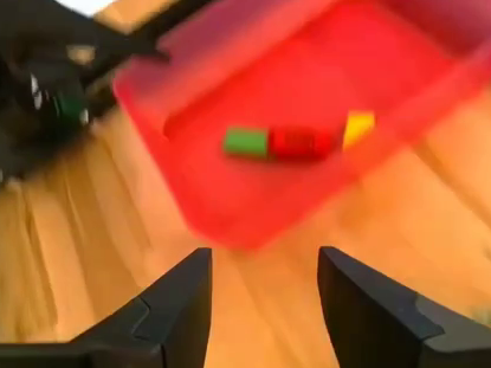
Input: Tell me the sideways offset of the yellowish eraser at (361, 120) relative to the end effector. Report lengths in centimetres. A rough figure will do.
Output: Right 9 cm.
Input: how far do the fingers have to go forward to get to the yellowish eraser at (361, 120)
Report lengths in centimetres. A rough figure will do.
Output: Approx. 21 cm.
